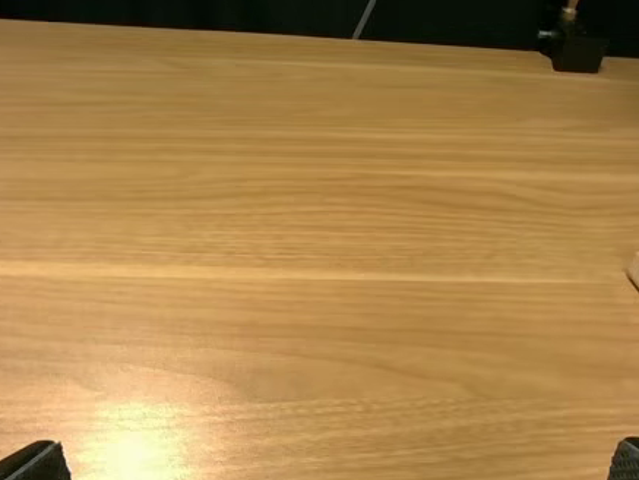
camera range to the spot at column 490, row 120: 47.1 cm
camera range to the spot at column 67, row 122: 42.7 cm
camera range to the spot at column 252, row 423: 23.9 cm
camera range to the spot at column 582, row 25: 56.8 cm
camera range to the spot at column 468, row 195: 38.4 cm
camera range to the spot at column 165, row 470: 22.0 cm
